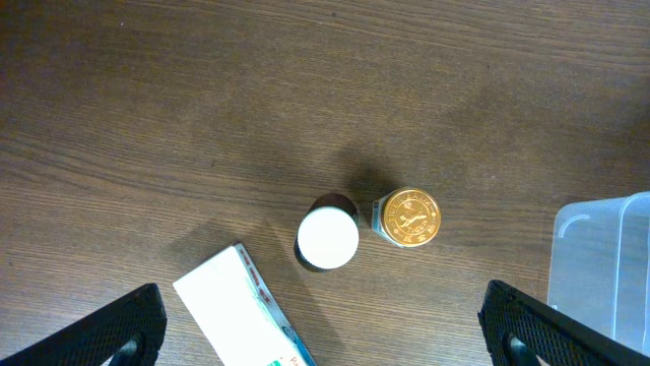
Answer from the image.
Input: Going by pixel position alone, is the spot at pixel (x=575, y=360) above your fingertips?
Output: no
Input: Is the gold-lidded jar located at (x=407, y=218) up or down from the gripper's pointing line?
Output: down
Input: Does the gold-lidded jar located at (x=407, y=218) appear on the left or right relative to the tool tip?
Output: right
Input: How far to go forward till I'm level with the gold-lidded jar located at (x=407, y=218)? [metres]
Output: 0.117
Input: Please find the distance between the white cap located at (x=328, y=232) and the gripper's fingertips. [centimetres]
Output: 6.7
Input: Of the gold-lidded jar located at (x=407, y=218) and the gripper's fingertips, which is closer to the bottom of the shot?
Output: the gripper's fingertips
